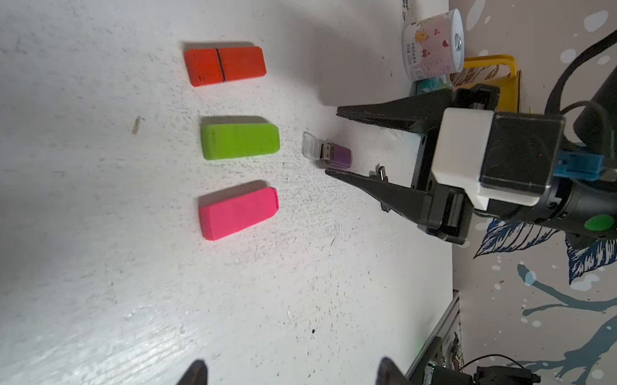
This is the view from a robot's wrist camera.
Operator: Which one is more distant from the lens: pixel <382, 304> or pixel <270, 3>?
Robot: Pixel <382, 304>.
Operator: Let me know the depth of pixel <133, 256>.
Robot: Around 13.8 centimeters.
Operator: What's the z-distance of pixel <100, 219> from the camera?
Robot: Around 12.7 centimeters.
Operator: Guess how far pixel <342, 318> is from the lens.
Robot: Around 29.9 centimeters.
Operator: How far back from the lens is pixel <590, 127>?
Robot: Around 20.1 centimeters.
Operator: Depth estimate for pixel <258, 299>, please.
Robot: Around 20.6 centimeters.
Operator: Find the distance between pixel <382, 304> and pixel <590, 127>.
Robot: Around 25.2 centimeters.
